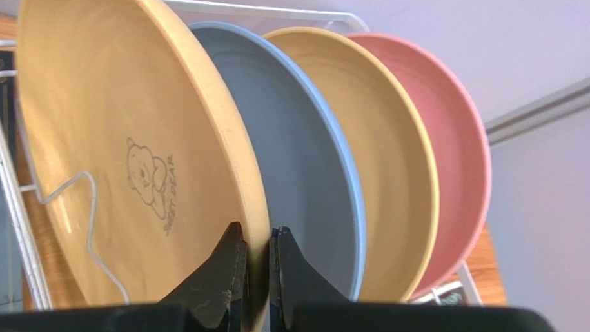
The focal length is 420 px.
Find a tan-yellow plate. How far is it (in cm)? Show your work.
Location: (364, 93)
Edge pixels: (326, 31), (417, 284)
Span in pixels = sqrt((417 - 326)^2 + (284 - 31)^2) = 269 px
Actual span ≈ 14.6 cm
Distance = focal length * actual span / span in pixels = 420 * 14.6 / 269 = 22.8 cm
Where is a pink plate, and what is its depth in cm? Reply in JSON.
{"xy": [442, 100], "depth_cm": 26.8}
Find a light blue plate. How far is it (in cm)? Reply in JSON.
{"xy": [295, 133], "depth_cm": 16.9}
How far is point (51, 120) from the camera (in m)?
0.218
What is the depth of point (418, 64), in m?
0.273
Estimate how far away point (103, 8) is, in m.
0.152
